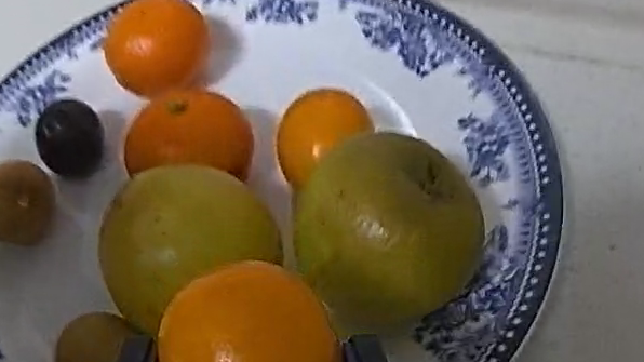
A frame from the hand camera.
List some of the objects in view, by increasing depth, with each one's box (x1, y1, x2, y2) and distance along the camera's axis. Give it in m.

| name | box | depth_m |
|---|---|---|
| green pear | [293, 132, 485, 333] | 0.150 |
| green pear | [98, 164, 283, 336] | 0.157 |
| dark purple fruit | [35, 98, 105, 178] | 0.228 |

